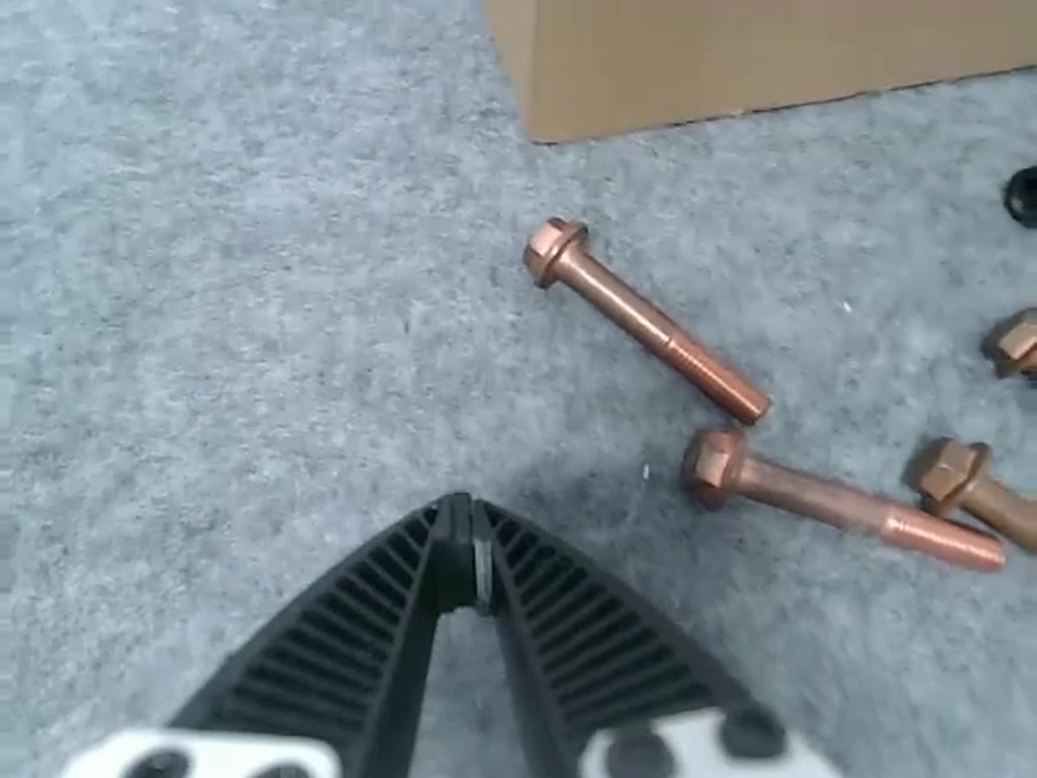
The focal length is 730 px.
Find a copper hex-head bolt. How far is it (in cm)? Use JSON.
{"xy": [1010, 344], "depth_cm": 18.8}
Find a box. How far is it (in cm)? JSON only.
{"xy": [595, 68], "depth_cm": 20.5}
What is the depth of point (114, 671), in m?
0.16
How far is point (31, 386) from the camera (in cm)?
18.5
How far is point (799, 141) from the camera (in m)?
0.23
